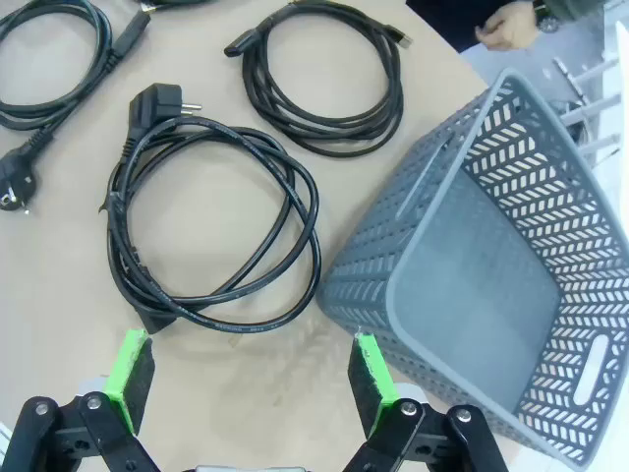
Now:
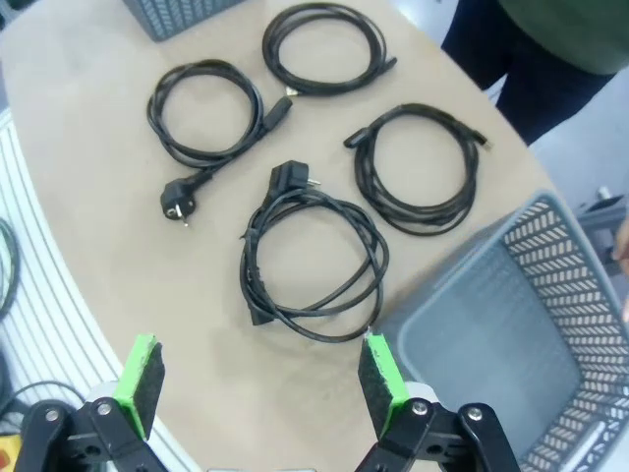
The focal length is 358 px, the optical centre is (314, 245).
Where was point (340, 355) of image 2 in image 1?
[282, 342]
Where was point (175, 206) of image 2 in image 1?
[8, 189]
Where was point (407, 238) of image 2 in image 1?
[330, 162]
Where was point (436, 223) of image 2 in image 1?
[366, 137]
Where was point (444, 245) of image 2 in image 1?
[381, 164]
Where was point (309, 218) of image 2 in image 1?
[193, 160]
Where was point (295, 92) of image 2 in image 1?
[152, 7]
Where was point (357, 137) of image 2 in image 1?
[242, 41]
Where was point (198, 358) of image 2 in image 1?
hidden
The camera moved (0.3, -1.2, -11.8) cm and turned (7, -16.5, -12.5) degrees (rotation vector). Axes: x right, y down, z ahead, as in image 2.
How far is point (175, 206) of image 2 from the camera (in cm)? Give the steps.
Same point in image 1: (8, 189)
Lens distortion: too large to triangulate
Estimated depth ≈ 35.9 cm
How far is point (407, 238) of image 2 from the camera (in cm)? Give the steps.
Same point in image 1: (330, 162)
Lens distortion: small
Without the rotation = (330, 162) rotated by (-7, 16.5, 12.5) degrees = (450, 220)
Parallax in x = 450 − 407 = 43 px
Pixels from centre = 450 − 314 = 136 px
Depth = (focal length × move right − pixels from centre × move ahead) ÷ parallax = (358 × 0.3 − 136 × (-11.8)) ÷ 43 = (107.4 − (-1604.8)) ÷ 43 = 1712.2 ÷ 43 = 39.8 cm
